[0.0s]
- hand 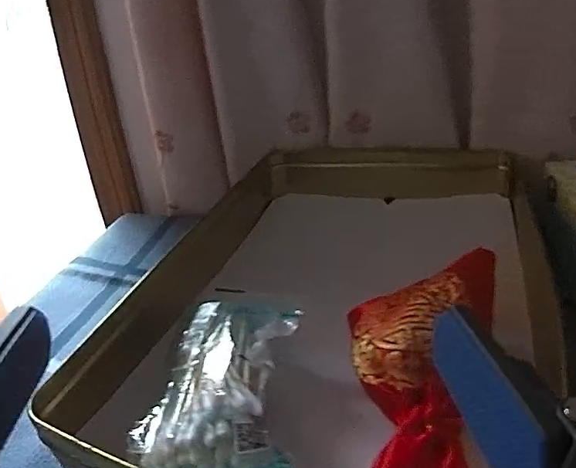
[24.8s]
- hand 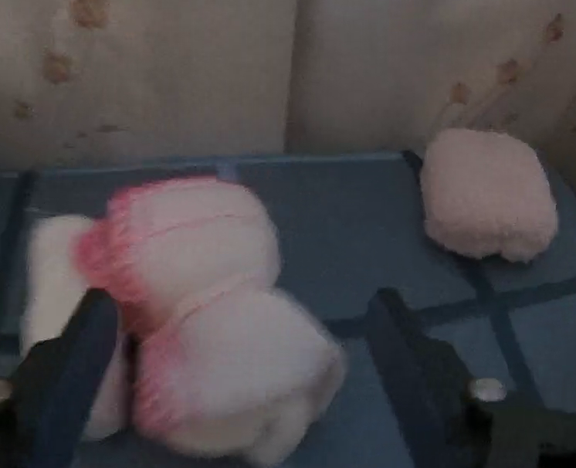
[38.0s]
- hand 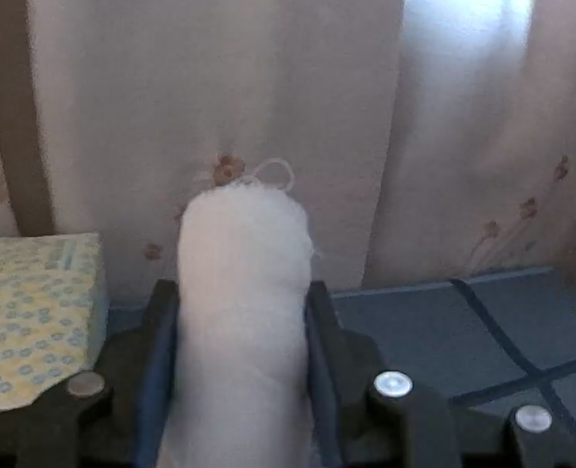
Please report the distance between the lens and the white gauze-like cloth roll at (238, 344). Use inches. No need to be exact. 4 inches
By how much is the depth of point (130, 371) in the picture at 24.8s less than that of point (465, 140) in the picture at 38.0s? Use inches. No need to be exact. 6 inches
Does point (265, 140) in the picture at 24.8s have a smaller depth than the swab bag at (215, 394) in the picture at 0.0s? No
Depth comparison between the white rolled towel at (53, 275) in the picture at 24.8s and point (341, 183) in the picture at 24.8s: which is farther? Point (341, 183) in the picture at 24.8s
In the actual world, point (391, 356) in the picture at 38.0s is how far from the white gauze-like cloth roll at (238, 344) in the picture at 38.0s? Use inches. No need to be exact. 8 inches
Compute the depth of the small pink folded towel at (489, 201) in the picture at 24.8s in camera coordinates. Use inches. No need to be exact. 8 inches
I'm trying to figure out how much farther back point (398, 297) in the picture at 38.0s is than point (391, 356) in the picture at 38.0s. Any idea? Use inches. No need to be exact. 2 inches
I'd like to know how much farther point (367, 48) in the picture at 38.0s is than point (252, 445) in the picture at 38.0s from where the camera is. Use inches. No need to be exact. 6 inches
